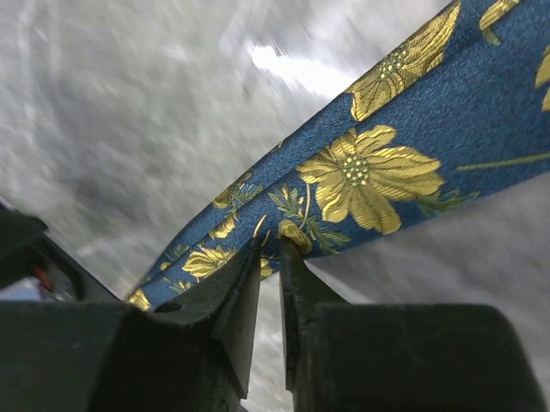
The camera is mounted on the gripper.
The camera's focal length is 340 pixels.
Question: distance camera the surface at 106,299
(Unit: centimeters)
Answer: Approximately 32 cm.

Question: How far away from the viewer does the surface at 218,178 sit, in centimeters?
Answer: It's roughly 16 cm from the lens.

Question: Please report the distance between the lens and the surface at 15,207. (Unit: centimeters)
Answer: It's 36 cm away.

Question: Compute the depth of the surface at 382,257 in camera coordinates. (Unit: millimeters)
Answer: The camera is 129 mm from the surface at 382,257.

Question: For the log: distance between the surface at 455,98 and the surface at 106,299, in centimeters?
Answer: They're about 34 cm apart.

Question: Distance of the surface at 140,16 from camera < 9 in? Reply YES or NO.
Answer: YES.

